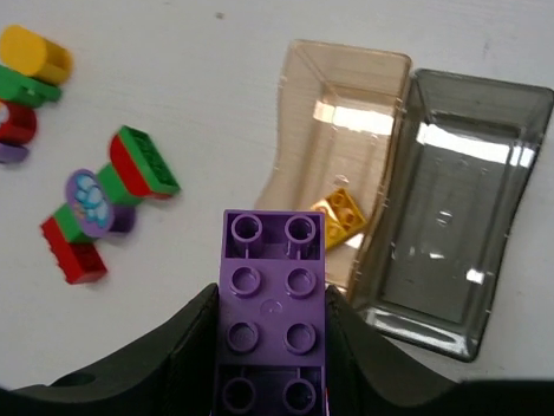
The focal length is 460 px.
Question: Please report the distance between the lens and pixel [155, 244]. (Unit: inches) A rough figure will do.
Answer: 16

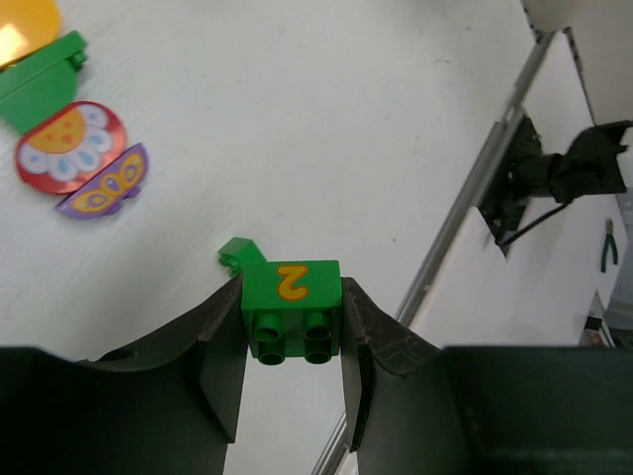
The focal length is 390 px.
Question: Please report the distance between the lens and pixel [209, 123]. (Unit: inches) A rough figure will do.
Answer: 12

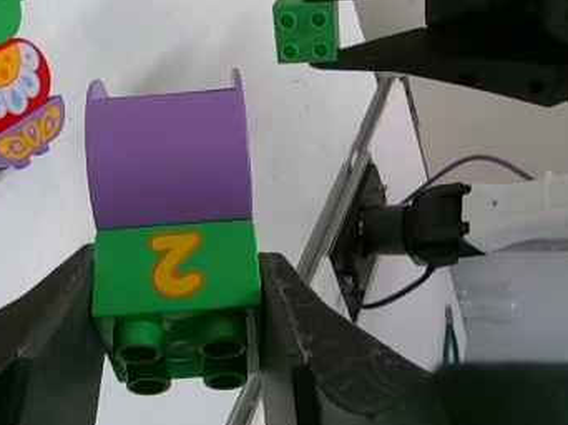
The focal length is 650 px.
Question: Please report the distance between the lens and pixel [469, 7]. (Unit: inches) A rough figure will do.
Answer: 14

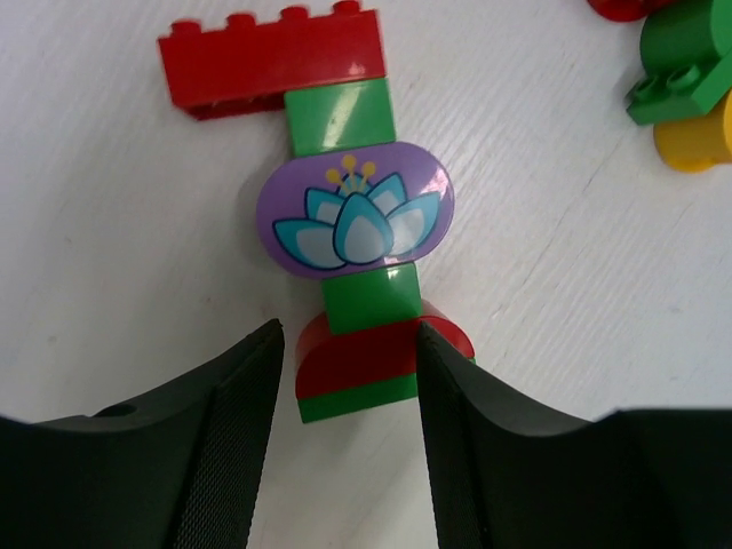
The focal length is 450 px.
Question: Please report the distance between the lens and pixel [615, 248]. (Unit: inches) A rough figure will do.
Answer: 8

